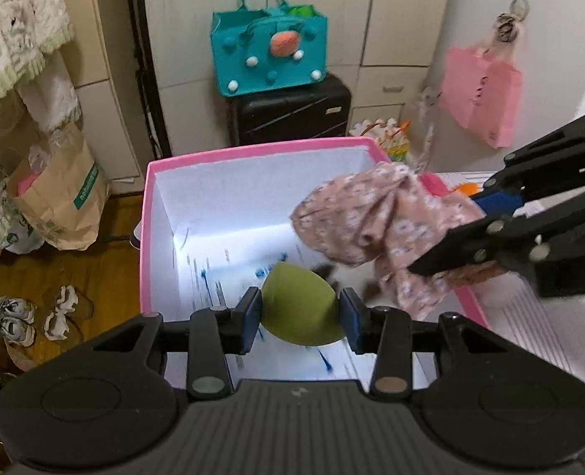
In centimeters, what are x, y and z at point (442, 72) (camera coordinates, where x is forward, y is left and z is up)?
(97.6, -57.8, 63.1)

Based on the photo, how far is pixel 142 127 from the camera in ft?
3.473

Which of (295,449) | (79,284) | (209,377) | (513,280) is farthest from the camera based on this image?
(79,284)

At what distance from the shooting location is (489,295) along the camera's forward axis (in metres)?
0.261

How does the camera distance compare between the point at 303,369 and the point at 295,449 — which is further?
the point at 303,369

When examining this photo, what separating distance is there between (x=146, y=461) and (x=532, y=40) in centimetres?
105.6

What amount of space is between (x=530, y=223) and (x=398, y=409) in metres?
0.083

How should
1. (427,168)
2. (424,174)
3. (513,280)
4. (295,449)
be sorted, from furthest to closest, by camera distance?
(427,168) → (424,174) → (513,280) → (295,449)

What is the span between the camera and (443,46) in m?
0.920

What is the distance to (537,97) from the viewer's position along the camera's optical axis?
613 mm

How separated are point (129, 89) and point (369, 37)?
856mm

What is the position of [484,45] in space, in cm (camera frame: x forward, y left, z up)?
(70.8, -61.0, 60.1)

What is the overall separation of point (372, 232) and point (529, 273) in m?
0.061

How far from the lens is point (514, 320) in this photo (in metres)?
0.274

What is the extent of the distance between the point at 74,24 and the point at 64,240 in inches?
26.33

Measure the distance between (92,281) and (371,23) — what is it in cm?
129.3

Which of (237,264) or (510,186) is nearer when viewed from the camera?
(510,186)

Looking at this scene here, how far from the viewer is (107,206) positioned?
1.129 m

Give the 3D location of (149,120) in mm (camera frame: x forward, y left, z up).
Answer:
(1063, 562, 452)

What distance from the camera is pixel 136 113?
998mm

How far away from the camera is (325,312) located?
142 millimetres

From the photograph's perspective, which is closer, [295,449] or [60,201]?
[295,449]

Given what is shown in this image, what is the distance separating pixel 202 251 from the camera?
30.2cm
